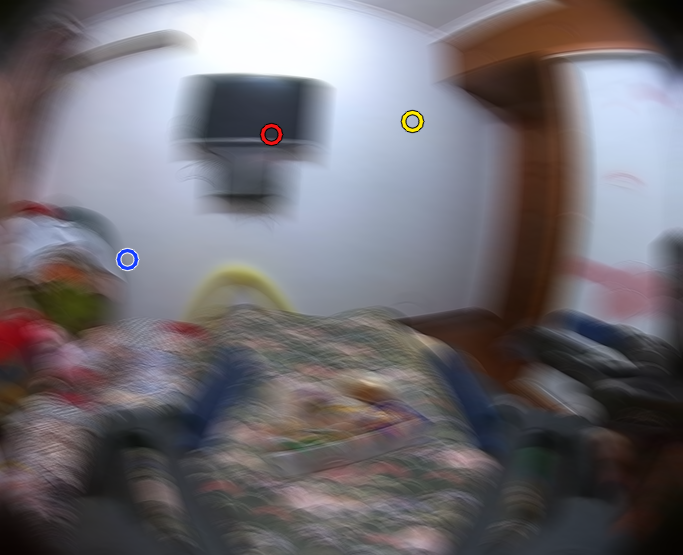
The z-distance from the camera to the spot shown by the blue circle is 3.9 ft.
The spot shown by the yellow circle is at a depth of 5.1 ft.
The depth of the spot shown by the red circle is 4.1 ft.
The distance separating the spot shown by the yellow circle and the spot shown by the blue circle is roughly 6.8 ft.
